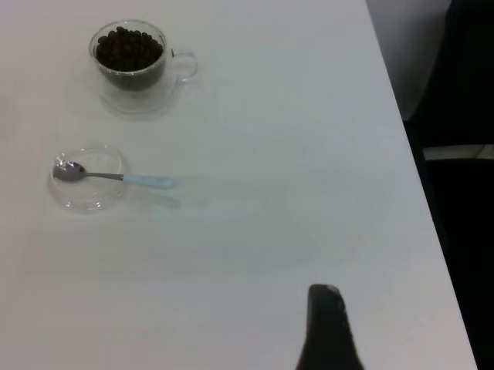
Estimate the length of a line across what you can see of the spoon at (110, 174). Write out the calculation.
Real span ≈ 13.5 cm
Edges: (52, 170), (172, 179)
Span in pixels = √((172 − 52)² + (179 − 170)²) = 120 px
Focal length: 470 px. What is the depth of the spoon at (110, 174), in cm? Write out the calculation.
Depth = focal length × real span ÷ span in pixels = 470 × 13.5 ÷ 120 = 52.9 cm
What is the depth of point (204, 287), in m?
0.476
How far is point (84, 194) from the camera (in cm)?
52.3
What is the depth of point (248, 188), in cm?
53.9
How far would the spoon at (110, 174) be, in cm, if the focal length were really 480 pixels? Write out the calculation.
Depth = focal length × real span ÷ span in pixels = 480 × 13.5 ÷ 120 = 54.0 cm
